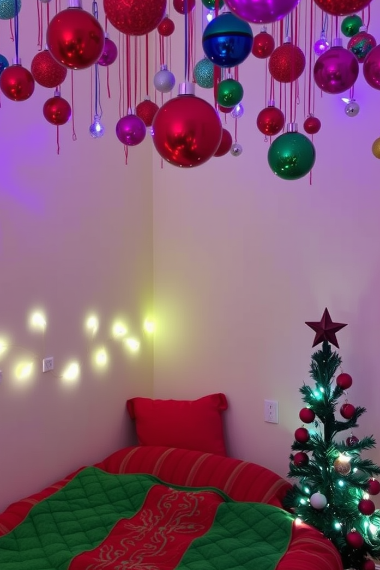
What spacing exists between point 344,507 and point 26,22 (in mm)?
2366

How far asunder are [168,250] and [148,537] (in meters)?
1.51

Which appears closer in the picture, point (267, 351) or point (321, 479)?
point (321, 479)

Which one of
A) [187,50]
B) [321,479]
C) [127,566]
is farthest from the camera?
[321,479]

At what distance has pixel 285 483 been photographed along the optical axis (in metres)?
2.72

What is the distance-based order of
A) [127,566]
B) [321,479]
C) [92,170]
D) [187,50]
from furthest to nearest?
[92,170] → [321,479] → [127,566] → [187,50]

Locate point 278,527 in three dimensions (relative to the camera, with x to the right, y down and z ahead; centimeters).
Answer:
(34, 93, 236)

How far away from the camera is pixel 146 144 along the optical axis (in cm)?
329

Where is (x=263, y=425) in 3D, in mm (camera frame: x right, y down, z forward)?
(358, 693, 3018)

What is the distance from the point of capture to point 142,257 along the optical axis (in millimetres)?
3282

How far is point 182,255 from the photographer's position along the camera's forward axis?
3247mm

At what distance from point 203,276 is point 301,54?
1811 mm

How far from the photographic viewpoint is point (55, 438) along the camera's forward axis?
2733 mm

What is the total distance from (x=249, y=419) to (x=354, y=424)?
667 mm

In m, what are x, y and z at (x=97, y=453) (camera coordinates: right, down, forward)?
(-0.46, 0.83, 3.00)

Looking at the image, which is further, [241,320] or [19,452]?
[241,320]

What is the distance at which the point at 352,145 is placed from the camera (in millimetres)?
2759

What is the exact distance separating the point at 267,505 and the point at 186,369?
95cm

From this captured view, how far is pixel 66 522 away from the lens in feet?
7.81

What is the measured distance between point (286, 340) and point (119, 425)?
38.5 inches

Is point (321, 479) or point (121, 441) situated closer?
point (321, 479)

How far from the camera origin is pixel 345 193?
109 inches

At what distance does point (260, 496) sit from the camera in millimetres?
2620
